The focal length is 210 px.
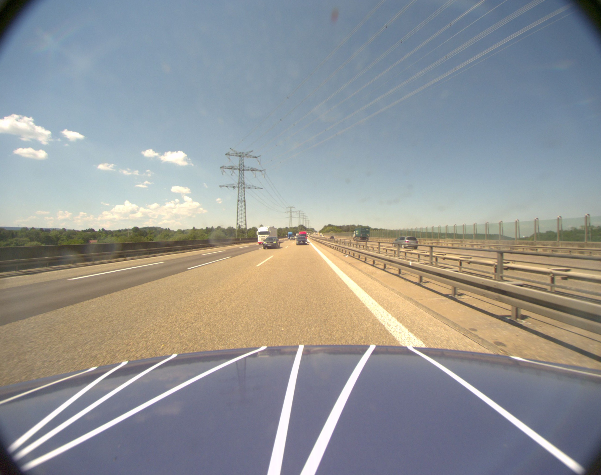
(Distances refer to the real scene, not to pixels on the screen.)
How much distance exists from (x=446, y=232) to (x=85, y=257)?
1801 inches

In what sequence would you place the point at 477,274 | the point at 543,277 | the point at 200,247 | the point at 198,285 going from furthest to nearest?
the point at 200,247, the point at 477,274, the point at 198,285, the point at 543,277

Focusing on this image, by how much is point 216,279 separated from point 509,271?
962 cm

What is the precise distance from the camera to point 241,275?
9.52 m

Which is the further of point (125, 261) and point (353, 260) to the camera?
point (125, 261)

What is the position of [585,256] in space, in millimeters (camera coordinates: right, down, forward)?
(24399, 1413, 18141)

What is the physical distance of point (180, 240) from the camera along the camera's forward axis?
1088 inches

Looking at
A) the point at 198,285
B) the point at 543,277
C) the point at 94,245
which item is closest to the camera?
the point at 543,277

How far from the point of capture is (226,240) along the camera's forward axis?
43111 mm

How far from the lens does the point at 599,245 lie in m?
17.5

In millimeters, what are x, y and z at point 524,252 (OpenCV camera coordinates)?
(24034, 1329, 22813)

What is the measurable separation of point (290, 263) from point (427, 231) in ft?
130

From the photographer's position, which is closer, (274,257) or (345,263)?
(345,263)

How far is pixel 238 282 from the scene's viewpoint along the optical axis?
797cm

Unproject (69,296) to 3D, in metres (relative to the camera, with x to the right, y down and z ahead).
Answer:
(-7.39, 1.80, 6.70)

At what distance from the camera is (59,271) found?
39.9 feet

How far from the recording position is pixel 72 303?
234 inches

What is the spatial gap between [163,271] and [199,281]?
4642mm

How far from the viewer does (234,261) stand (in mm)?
14796

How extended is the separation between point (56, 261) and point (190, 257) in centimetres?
807

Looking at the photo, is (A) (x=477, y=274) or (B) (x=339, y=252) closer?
(A) (x=477, y=274)

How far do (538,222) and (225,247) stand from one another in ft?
132

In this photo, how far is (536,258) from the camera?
58.0 feet
